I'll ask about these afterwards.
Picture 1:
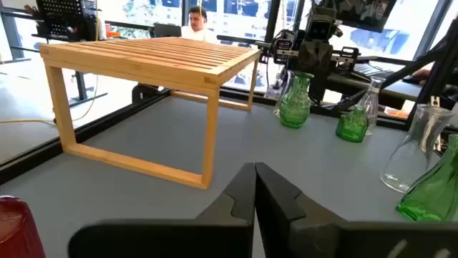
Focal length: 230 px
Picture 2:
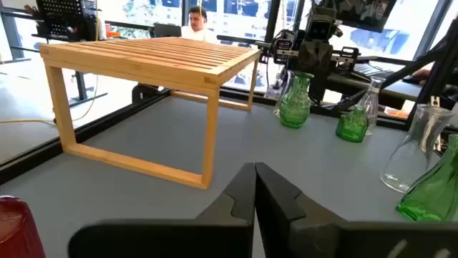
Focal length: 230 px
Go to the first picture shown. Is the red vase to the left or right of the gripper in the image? left
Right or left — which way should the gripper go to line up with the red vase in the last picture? left
